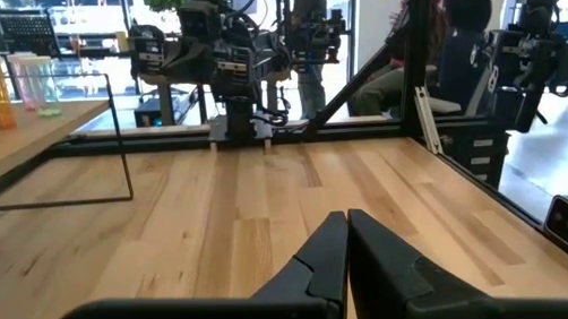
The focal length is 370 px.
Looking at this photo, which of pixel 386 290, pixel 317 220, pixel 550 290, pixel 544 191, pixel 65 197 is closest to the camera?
pixel 386 290

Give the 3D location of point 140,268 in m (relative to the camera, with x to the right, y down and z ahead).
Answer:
(-0.151, 0.116, 0.399)

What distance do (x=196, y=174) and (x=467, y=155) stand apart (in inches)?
23.68

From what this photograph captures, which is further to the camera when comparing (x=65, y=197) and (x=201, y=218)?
(x=65, y=197)

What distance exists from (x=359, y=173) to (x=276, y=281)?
22.06 inches

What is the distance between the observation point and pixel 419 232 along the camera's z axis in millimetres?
437

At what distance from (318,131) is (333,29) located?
1549 mm

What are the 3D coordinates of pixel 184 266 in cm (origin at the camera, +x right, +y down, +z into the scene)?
(-10.5, 11.5, 39.9)

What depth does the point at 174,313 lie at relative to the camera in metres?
0.036

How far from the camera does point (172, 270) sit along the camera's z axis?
1.285ft

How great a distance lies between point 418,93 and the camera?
75.2 centimetres

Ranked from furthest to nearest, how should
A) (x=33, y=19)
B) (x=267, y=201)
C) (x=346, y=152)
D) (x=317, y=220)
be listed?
(x=33, y=19) > (x=346, y=152) > (x=267, y=201) > (x=317, y=220)

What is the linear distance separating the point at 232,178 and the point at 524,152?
3337 mm

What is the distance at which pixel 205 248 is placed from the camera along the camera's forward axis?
427 mm

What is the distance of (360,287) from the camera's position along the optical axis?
0.083m

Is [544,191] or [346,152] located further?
[544,191]

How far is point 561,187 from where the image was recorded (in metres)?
2.447

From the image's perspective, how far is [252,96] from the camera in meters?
0.716

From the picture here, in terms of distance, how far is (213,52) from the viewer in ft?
1.873

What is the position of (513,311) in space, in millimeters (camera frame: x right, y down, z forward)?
(22, 15, 33)

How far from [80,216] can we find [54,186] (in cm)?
14.4

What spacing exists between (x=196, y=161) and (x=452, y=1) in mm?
1559

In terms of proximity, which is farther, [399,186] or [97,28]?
[97,28]
